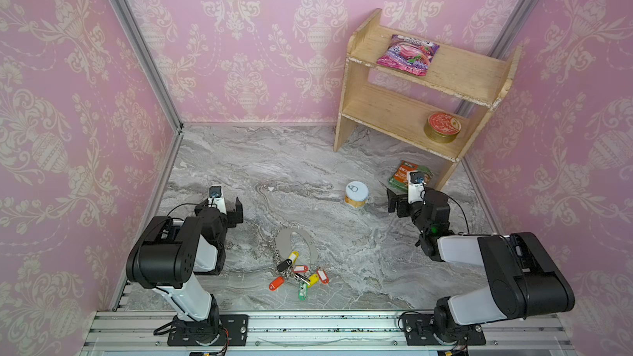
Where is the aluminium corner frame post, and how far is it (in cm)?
(120, 1), 85.7 cm
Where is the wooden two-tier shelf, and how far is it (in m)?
(442, 131), 0.866 m
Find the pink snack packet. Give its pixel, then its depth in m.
(413, 56), 0.758 m
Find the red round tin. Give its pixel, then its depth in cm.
(440, 127), 87.6 cm
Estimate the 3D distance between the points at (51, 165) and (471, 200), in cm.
120.8
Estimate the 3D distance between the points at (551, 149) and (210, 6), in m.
1.074
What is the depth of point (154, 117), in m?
1.118
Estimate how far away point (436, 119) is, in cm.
89.9
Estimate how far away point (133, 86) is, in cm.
96.7
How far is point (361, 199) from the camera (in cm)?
93.9
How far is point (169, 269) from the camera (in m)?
0.469
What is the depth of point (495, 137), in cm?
102.6
